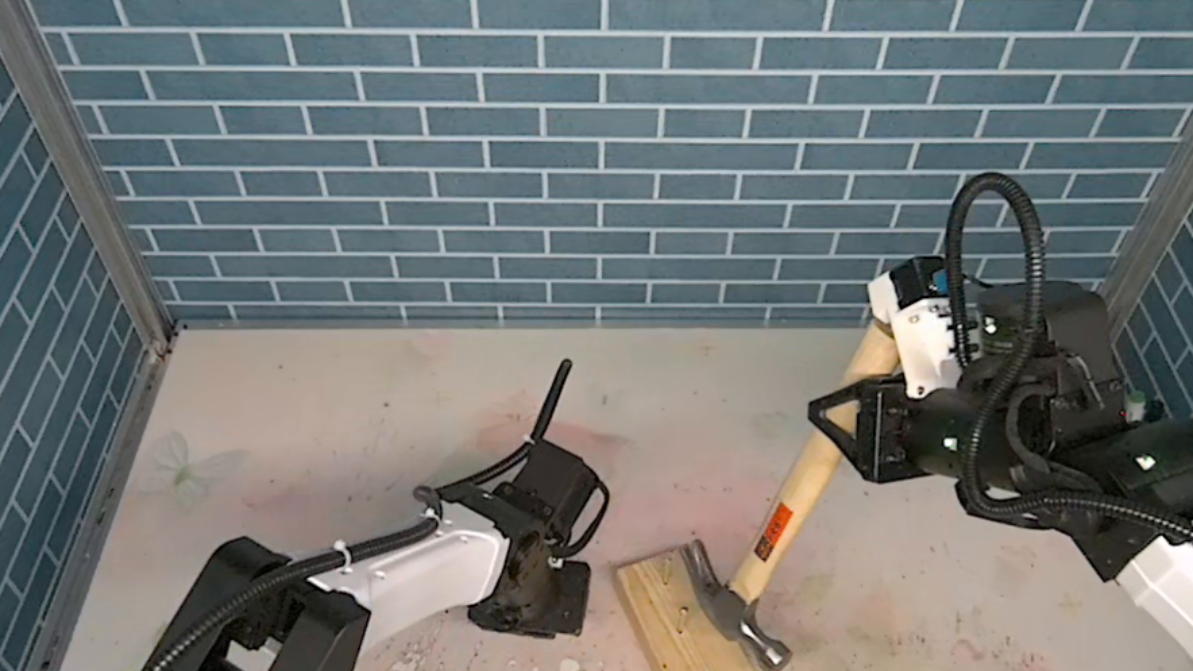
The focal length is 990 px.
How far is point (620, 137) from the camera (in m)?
1.061
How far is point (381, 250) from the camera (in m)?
1.189
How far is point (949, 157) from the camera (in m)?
1.080
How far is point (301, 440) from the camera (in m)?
1.123
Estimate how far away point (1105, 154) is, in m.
1.087
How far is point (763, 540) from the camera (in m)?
0.813
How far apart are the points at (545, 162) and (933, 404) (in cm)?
58.7
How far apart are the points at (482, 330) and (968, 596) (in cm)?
65.1
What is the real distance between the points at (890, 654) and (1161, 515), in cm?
51.1
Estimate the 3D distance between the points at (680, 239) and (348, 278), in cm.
41.2
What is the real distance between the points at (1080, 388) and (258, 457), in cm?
85.4
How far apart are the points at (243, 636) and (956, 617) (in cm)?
70.7
